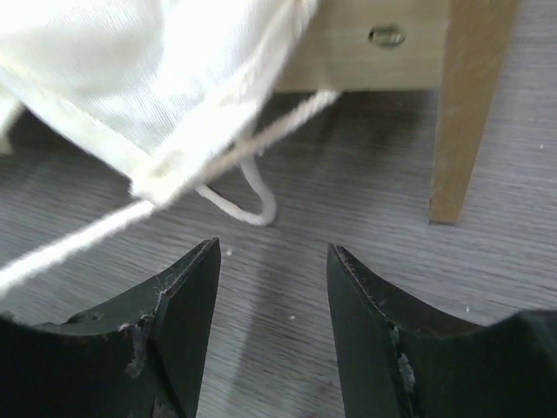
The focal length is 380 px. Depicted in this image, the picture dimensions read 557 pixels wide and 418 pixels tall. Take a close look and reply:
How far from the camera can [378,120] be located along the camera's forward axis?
0.207 metres

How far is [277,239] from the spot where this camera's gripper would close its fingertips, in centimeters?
4.8

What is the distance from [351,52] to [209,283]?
0.087 meters

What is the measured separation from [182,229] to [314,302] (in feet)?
0.295

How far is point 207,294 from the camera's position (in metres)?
0.128

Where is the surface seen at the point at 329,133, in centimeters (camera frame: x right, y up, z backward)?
(2.9, 4.3, -21.3)

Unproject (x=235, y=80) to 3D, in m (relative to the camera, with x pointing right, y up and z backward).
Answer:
(-0.009, 0.028, -0.082)

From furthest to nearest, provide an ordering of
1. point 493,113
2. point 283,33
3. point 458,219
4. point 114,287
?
1. point 114,287
2. point 493,113
3. point 458,219
4. point 283,33

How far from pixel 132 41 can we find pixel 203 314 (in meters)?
0.082

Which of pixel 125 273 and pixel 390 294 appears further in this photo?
pixel 125 273

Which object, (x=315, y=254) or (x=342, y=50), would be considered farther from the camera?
(x=315, y=254)

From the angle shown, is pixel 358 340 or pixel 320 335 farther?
pixel 320 335

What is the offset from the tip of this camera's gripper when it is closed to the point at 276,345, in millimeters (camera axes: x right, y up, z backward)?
(2, -46, -26)

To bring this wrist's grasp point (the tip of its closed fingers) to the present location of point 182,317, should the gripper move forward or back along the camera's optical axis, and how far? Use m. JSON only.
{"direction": "back", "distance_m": 0.055}

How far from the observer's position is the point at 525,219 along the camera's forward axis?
0.163 metres

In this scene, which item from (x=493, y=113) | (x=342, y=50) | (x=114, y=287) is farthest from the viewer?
(x=114, y=287)

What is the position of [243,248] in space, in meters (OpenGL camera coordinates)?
(-0.019, -0.021, -0.201)

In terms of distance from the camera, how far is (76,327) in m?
0.064

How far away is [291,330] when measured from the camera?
17.6cm

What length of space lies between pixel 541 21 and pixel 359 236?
0.502 ft

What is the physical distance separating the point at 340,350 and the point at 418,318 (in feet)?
0.147

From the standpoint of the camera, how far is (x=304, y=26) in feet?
0.285

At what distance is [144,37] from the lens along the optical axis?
79 mm

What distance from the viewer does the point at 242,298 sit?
19.1 centimetres

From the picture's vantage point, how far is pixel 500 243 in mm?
163

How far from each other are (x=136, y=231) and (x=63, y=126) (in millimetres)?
151

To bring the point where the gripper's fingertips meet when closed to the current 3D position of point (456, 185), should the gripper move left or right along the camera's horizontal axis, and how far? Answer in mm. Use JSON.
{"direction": "right", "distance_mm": 67}
